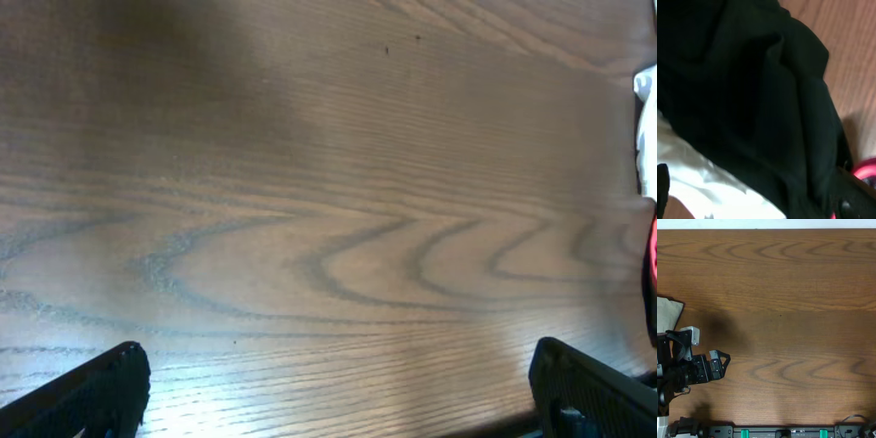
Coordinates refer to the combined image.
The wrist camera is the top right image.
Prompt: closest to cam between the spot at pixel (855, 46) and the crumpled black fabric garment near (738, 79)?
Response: the crumpled black fabric garment near (738, 79)

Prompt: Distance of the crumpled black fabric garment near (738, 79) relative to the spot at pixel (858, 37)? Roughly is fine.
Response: 13 centimeters

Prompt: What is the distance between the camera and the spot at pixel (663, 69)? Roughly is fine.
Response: 17 centimeters

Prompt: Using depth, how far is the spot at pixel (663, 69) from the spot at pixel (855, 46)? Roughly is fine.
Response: 19 centimeters

